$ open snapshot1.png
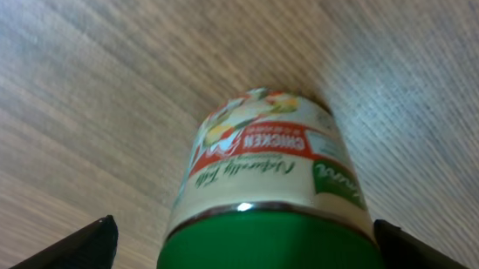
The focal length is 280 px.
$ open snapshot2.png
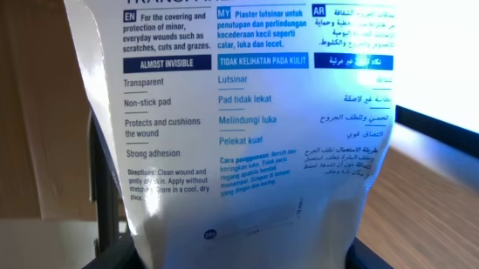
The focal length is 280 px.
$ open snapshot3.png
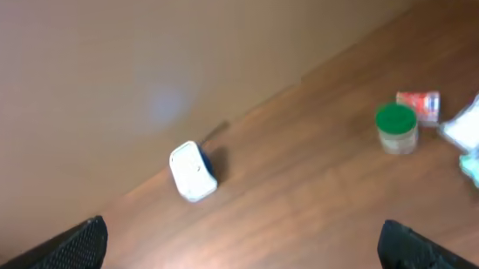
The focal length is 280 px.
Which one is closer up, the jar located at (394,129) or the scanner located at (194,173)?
the jar
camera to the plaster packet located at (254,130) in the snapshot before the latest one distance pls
6.6 cm
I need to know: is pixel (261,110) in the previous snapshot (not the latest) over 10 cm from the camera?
no
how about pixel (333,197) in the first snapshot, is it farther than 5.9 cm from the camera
yes
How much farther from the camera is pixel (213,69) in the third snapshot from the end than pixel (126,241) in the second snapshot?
4.3 cm
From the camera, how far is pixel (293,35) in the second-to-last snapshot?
6.5 cm
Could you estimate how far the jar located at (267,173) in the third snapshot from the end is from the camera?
7.7 cm
